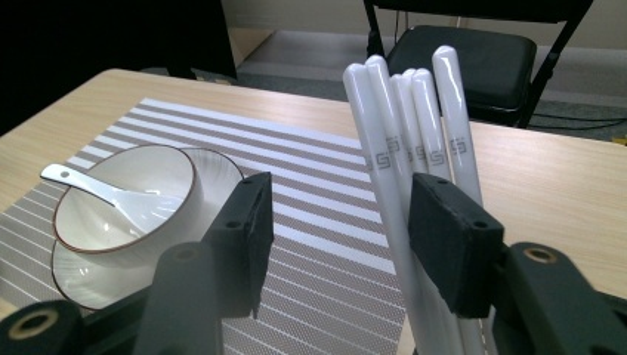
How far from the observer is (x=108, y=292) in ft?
0.889

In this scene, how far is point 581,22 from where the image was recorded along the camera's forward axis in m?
1.136

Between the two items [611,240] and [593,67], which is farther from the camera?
[593,67]

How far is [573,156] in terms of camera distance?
32.7cm

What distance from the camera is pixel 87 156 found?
42.7 centimetres

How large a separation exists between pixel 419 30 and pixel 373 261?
974mm

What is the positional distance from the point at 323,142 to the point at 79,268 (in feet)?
0.896

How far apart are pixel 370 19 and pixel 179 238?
77.9 centimetres

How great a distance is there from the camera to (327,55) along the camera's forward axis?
1879 mm

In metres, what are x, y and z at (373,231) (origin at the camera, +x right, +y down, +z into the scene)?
(0.056, 0.051, 0.295)

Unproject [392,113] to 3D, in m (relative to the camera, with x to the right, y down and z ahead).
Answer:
(0.027, -0.021, 0.108)

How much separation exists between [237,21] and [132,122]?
143.6 centimetres

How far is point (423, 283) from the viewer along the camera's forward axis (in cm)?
9.8

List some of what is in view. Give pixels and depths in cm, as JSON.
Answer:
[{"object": "spoon", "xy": [89, 184], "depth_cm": 27.8}, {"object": "striped placemat", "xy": [326, 184], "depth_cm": 34.2}, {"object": "white bowl", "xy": [105, 225], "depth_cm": 28.4}]

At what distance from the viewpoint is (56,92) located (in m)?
1.323

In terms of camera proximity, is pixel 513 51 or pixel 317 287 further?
pixel 513 51

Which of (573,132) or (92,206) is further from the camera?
(573,132)

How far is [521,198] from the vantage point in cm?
29.9
